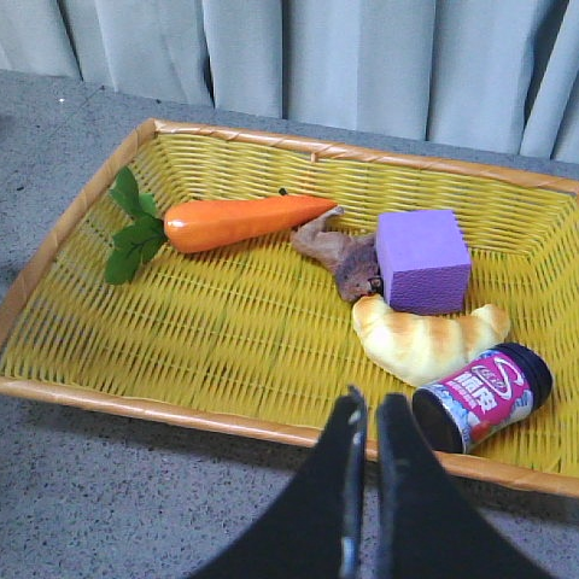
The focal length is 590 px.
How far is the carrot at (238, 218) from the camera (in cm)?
48.1
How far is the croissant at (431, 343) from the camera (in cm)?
41.3
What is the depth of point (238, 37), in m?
0.606
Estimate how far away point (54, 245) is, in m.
0.403
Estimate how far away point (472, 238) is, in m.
0.524
